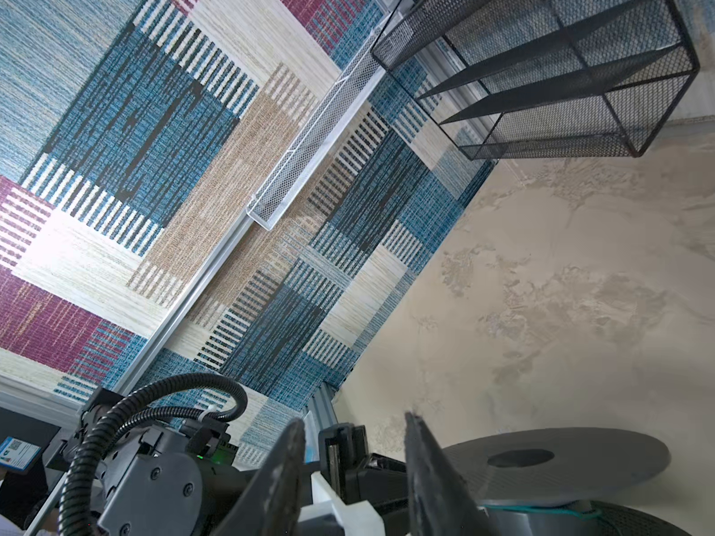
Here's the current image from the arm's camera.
What distance separates the spot at column 479, row 490 from the camera? -> Roughly 0.212 metres from the viewpoint.
What's the depth of the spot at column 493, row 207 in this frame? -> Approximately 0.656 metres.
From where this photo was taken, how far away is the spot at column 616, row 306? -> Close to 0.379 metres.
Out of the spot at column 649, row 314 and the spot at column 459, row 240, which is closer in? -> The spot at column 649, row 314 sits closer.
Which one's further back, the spot at column 706, row 341 or the spot at column 77, row 235? -> Probably the spot at column 77, row 235.
